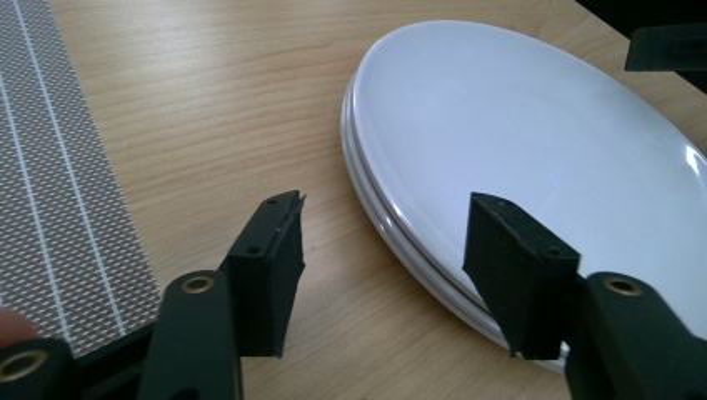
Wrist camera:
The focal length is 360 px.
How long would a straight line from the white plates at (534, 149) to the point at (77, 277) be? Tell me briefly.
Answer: 0.217 metres
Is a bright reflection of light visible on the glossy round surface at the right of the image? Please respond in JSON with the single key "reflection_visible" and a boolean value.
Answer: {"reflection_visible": true}
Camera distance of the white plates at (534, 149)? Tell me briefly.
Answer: Close to 0.204 metres.
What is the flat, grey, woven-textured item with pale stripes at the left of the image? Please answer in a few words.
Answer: A woven placemat
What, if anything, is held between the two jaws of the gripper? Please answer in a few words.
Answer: Nothing; the jaws are open
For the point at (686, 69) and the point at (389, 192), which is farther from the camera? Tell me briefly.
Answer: The point at (686, 69) is the farther one.
